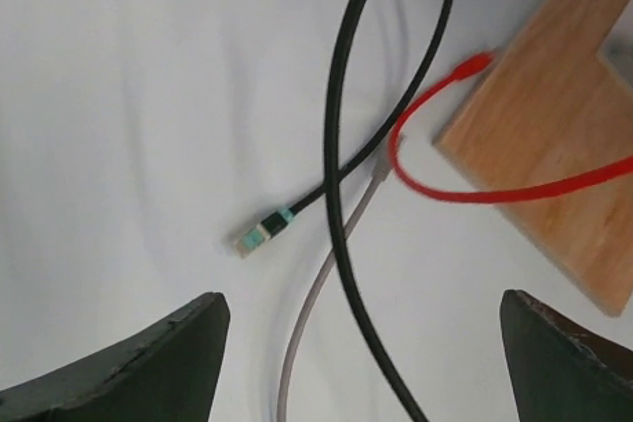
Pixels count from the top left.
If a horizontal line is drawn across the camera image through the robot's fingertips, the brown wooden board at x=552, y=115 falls above it.
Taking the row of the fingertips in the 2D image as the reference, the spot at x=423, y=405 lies below it.
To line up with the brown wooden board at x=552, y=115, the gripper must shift right.
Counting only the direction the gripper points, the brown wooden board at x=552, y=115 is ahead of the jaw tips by 28.3 centimeters.
